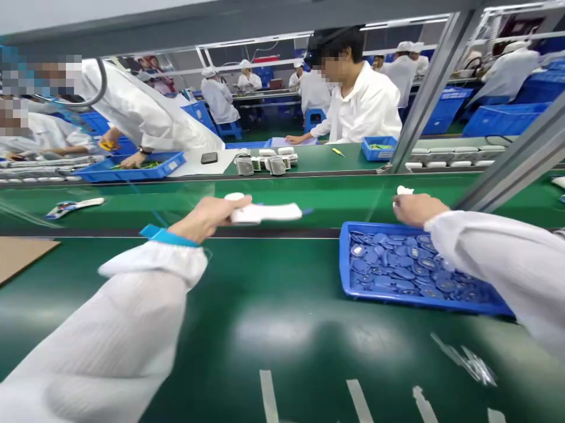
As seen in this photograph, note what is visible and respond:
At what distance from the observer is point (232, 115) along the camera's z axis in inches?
123.72

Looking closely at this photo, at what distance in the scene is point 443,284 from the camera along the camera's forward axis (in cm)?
28.8

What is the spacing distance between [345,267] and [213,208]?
25.2cm

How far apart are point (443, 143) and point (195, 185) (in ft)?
5.46

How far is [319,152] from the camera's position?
153.8cm

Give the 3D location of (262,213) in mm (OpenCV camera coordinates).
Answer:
(-38, 3, 362)

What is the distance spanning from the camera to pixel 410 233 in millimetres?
358

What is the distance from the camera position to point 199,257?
26.6 cm

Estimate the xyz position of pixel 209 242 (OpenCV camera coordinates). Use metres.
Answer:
(-0.173, 0.098, 0.453)

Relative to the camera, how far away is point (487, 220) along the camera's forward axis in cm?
19.1

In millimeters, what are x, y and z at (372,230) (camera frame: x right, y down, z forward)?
(189, 53, 376)

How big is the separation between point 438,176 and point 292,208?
64.5cm

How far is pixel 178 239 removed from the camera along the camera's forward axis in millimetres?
256

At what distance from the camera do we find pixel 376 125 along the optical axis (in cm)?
90.2

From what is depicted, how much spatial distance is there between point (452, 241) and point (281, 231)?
0.47 meters

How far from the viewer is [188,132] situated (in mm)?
993
